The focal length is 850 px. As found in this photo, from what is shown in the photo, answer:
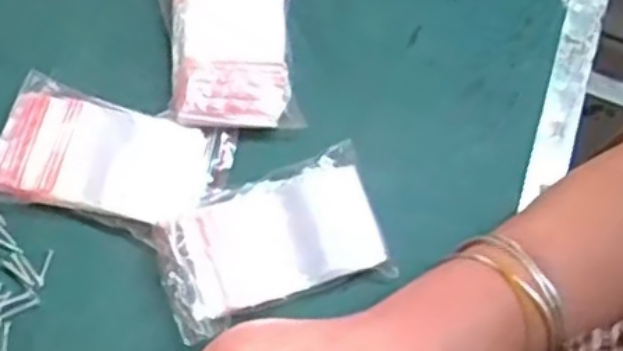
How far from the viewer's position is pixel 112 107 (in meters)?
0.429

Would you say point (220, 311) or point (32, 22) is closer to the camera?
point (220, 311)

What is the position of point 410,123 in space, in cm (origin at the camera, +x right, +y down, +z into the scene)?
(5.2, -2.8, 45.5)

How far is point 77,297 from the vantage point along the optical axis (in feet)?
1.344

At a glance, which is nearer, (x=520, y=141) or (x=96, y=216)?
(x=96, y=216)

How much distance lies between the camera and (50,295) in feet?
1.344

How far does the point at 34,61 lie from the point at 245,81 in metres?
0.116

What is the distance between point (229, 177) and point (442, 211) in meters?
0.111

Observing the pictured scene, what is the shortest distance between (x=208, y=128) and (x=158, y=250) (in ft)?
0.222

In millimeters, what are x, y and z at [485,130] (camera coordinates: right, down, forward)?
(93, -24, 460)

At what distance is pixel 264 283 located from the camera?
40.8 cm

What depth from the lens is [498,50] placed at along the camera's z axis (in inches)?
18.75

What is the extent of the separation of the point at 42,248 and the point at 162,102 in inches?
3.79

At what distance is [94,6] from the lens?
1.518 feet

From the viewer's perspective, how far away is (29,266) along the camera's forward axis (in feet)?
1.354

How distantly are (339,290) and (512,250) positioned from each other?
85mm

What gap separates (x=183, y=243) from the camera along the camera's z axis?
406 millimetres

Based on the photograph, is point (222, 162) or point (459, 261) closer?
point (459, 261)

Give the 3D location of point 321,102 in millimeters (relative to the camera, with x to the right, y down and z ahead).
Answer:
(5, -38, 446)

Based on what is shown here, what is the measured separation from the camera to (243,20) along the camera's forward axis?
451 mm

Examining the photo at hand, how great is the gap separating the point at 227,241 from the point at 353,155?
7.8 centimetres
